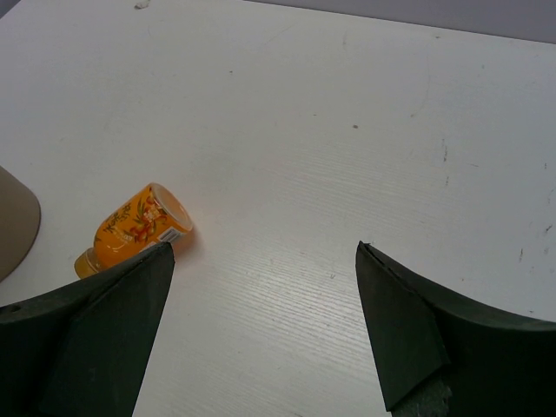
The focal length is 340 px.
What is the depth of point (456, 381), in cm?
6.8
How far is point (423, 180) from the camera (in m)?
0.387
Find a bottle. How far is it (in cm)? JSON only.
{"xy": [153, 217], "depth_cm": 32.2}
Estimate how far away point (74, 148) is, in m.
0.468
